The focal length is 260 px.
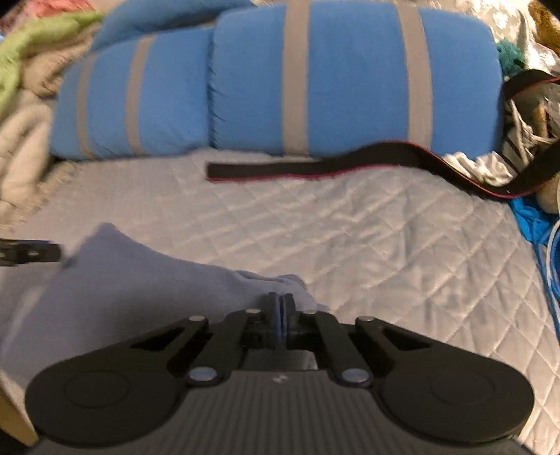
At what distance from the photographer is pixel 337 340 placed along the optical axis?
2.86 inches

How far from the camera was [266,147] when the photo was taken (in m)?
0.472

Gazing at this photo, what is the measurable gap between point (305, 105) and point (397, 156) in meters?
0.178

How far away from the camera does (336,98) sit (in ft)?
1.264

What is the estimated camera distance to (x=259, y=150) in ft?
1.581

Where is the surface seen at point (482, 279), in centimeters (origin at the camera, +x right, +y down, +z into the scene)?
(22.0, 4.7, 21.2)

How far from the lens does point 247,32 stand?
0.386 metres

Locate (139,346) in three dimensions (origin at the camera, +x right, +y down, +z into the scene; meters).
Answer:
(-0.042, 0.034, 0.066)

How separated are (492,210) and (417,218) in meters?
0.153

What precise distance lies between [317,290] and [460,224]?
0.706 ft

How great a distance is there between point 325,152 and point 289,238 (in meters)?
0.214

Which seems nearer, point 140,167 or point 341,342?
point 341,342

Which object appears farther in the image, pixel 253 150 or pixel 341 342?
pixel 253 150

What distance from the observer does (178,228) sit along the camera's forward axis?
1.106 feet

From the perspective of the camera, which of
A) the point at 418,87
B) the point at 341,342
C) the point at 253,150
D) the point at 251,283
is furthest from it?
the point at 253,150

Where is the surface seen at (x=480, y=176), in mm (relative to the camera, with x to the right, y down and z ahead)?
(315, -92, 306)

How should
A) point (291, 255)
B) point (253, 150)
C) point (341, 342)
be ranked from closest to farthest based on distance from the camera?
1. point (341, 342)
2. point (291, 255)
3. point (253, 150)

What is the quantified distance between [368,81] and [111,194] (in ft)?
1.716

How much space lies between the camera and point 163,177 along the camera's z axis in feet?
1.470

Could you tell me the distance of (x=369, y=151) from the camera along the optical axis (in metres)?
0.377

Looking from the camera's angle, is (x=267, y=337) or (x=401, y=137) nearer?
(x=267, y=337)

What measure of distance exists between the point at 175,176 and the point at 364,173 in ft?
1.088

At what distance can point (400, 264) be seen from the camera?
246mm
